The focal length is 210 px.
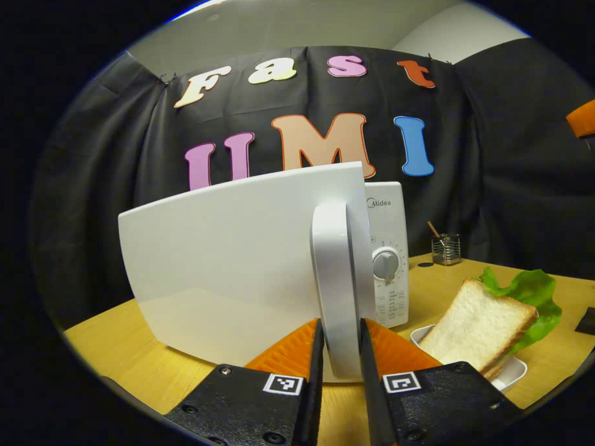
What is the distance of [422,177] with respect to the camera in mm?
683

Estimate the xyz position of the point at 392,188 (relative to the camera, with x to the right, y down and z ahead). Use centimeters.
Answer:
(11.4, -4.9, 23.1)

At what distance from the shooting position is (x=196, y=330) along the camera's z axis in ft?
0.534

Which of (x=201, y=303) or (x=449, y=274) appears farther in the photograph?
(x=449, y=274)

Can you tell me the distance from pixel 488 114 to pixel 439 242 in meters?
0.822

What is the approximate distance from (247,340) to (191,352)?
105 mm

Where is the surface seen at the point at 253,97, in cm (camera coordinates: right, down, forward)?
(-21.1, -59.0, 71.7)

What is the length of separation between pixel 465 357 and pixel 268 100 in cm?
97.0

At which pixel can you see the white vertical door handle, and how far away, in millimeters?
[334,278], 100 millimeters

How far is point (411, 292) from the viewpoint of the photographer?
0.377 metres

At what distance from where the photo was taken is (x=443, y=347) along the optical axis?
13.4 centimetres

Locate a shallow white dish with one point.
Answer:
(509, 376)

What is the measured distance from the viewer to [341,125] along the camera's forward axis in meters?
0.674

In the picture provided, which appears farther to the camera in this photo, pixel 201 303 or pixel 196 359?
pixel 196 359

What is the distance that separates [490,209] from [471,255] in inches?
10.94

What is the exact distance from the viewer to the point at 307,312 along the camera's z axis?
5.33 inches

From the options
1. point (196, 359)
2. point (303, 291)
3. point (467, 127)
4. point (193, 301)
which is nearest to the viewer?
point (303, 291)

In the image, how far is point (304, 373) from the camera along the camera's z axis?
6.9 cm

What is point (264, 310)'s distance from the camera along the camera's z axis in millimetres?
141
